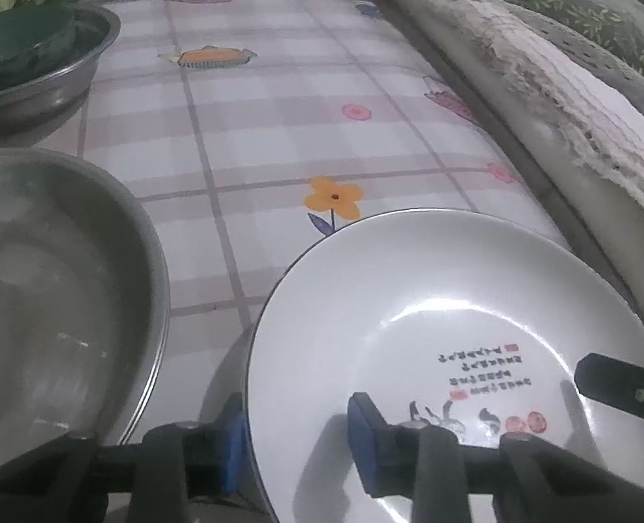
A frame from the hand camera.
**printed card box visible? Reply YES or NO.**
NO.

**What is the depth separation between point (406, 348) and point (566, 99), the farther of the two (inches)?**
Approximately 5 inches.

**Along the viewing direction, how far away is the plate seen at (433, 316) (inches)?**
Approximately 8 inches.

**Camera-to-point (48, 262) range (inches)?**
Approximately 8 inches.

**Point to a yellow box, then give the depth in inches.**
Not found.

